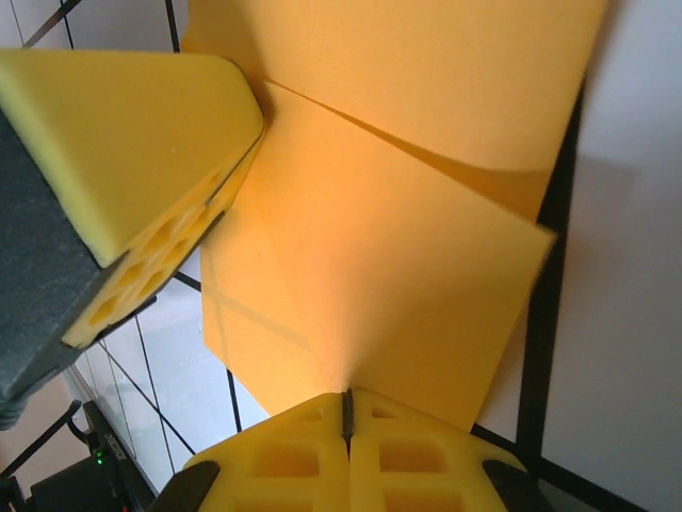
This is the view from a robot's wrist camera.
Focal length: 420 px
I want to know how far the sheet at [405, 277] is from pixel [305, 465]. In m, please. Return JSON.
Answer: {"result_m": 0.037}
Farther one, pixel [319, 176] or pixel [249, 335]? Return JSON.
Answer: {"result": "pixel [249, 335]"}
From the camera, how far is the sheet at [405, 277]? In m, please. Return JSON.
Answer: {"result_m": 0.073}
